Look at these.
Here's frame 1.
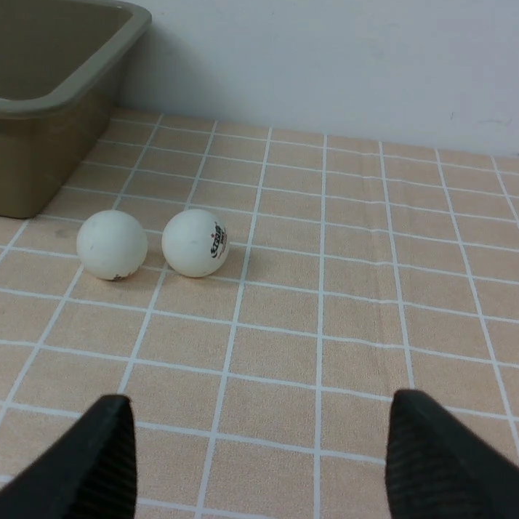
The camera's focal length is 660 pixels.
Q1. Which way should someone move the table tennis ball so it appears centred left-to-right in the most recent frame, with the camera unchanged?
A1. Right.

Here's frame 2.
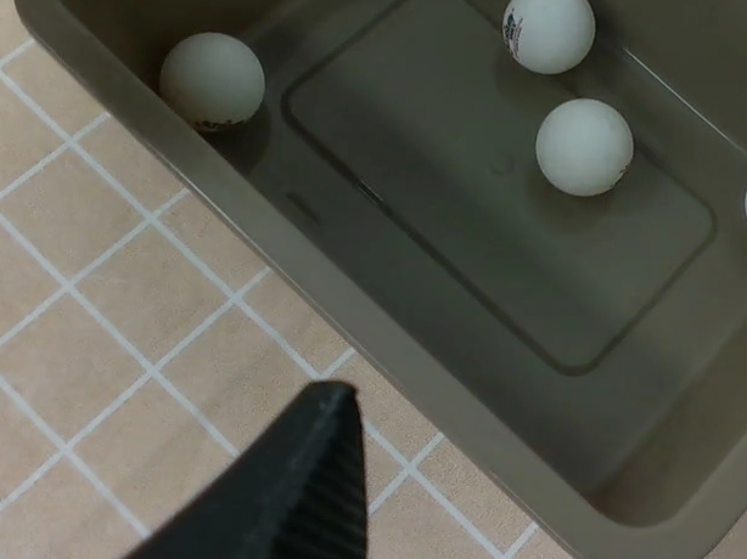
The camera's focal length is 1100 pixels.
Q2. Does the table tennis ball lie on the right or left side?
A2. Right.

